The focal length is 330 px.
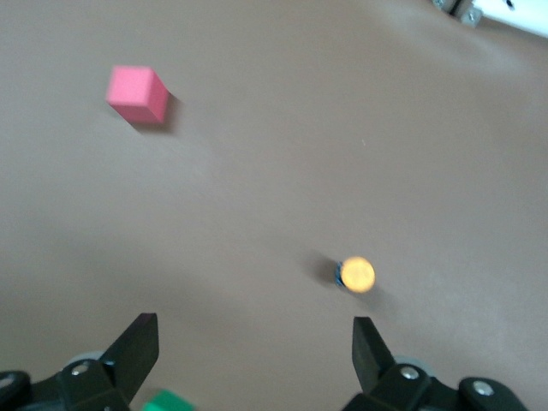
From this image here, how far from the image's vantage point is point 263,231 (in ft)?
1.57

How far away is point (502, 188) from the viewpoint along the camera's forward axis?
46.6 cm

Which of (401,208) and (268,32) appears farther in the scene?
(268,32)

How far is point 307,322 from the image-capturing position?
44.8 cm

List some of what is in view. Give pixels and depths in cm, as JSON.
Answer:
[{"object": "button", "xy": [355, 275], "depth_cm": 38.0}]

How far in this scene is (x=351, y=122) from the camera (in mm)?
504

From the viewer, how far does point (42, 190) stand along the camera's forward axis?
1.699 feet

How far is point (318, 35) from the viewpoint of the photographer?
1.774 feet

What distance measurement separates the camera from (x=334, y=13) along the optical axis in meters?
0.55

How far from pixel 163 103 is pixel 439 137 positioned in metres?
0.42

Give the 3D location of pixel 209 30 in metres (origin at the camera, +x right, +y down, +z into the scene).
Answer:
(-0.114, -0.303, 0.559)

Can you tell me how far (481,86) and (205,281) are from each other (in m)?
0.50

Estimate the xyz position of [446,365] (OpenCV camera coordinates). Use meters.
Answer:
(0.219, 0.201, 0.423)

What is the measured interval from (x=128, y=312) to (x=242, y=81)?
38.9cm

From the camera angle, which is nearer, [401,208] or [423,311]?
[423,311]

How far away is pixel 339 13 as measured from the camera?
547 mm

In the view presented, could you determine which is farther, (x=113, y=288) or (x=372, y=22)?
(x=372, y=22)

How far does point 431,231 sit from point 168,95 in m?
0.45
